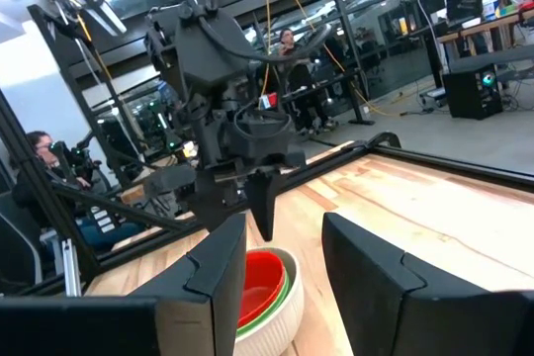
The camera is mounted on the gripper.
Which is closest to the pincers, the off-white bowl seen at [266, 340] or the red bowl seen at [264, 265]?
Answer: off-white bowl
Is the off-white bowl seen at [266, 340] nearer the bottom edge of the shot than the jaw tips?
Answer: yes
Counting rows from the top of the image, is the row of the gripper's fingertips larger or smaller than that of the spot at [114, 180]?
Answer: larger
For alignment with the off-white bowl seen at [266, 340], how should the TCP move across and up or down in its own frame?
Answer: left 0.005 m and down 0.186 m
